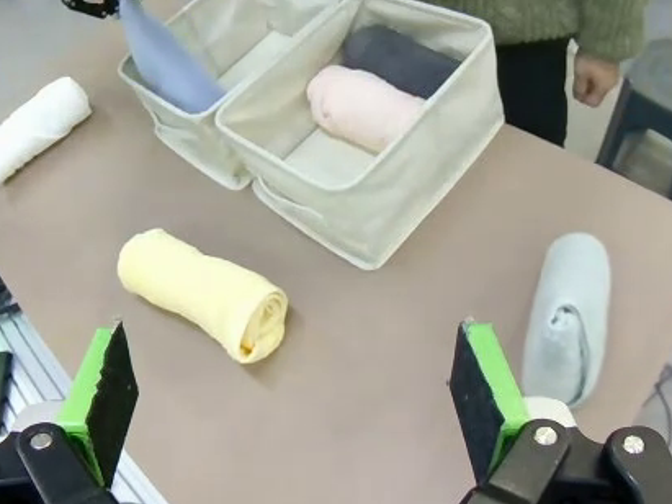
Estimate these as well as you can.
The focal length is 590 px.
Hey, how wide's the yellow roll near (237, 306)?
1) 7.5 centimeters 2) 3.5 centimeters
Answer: 1
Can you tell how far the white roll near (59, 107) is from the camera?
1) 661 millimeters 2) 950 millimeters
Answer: 2
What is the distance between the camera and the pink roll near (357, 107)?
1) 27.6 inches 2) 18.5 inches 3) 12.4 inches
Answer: 1
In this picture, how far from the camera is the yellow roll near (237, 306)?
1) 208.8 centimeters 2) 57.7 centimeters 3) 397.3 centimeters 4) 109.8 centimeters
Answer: 2
